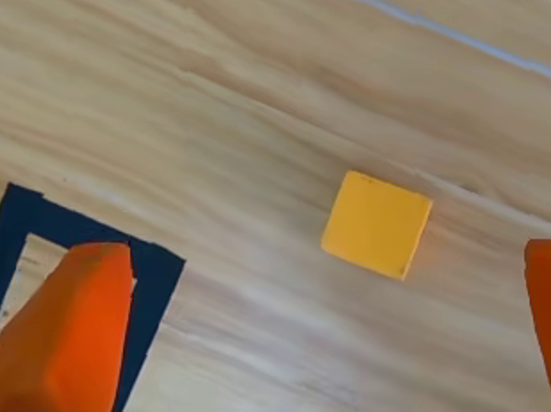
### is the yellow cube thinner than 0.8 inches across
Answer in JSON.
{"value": false}

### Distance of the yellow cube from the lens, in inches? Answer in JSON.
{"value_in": 12.2}

